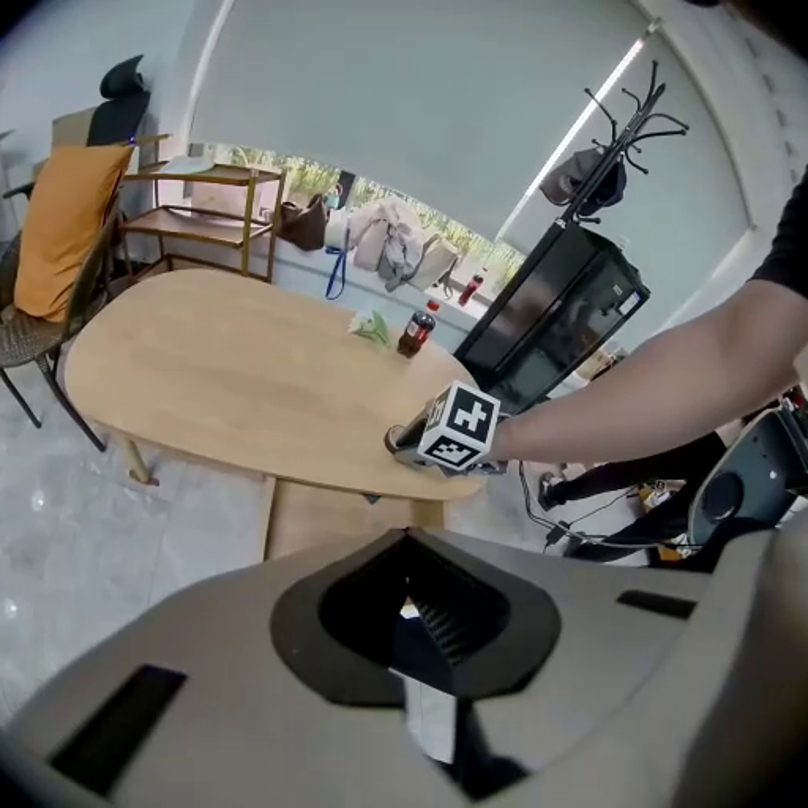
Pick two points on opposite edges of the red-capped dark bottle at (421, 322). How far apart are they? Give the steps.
True size ≈ 16.0 cm
Edge pixels: (401, 354), (436, 301)
Apparent size = √((436 − 401)² + (354 − 301)²) = 64 px
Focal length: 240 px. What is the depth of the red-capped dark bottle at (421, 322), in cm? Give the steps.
Distance = focal length × true size ÷ apparent size = 240 × 16.0 ÷ 64 = 60.0 cm
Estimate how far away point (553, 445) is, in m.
0.26
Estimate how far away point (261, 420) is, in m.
0.36
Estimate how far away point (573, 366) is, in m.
1.03
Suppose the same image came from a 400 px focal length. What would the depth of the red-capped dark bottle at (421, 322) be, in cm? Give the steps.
Distance = focal length × true size ÷ apparent size = 400 × 16.0 ÷ 64 = 100.0 cm
